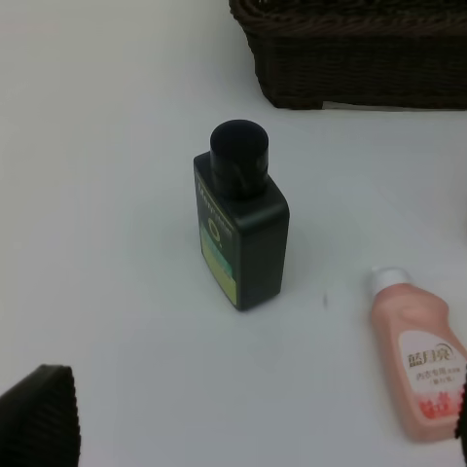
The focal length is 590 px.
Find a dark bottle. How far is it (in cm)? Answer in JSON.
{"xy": [243, 214], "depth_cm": 34.1}
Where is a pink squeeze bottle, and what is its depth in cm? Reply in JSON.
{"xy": [425, 359], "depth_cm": 36.8}
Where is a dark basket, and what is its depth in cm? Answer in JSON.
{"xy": [425, 53], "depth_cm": 48.3}
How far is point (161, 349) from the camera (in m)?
0.406
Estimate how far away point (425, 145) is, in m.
0.525
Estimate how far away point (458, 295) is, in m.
0.435
